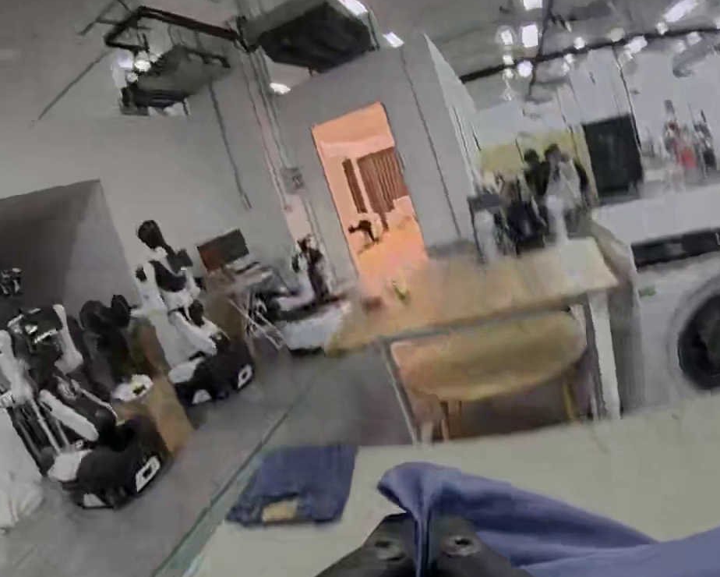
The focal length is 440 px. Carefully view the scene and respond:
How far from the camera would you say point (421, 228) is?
6.253 m

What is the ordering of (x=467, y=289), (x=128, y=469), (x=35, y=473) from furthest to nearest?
(x=35, y=473), (x=128, y=469), (x=467, y=289)

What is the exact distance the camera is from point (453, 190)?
5940mm

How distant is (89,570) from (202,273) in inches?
151.82

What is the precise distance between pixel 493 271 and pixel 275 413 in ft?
6.153

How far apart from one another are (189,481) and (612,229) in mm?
2476

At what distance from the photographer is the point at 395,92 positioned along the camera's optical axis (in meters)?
5.790

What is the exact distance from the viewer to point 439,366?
5.631ft

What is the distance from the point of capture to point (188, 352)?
3806 mm

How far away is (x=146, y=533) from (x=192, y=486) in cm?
40.9

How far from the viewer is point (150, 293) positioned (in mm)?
3346

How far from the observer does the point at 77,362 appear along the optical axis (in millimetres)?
2570

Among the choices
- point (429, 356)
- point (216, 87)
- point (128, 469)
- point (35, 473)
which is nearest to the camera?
point (429, 356)

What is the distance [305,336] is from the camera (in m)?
3.900

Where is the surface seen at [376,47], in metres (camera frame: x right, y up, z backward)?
(0.162, 3.455, -5.793)

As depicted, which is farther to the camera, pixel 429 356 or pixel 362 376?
pixel 362 376

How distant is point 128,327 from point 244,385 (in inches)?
66.33

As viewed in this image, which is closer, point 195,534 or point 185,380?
point 195,534

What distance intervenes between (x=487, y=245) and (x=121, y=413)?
2.561 m

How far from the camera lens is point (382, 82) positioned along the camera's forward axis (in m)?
5.800

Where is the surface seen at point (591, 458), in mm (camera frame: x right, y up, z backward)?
(436, -323, -724)

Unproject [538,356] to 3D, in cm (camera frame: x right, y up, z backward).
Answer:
(64.3, -24.3, -150.0)

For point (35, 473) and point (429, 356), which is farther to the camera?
point (35, 473)
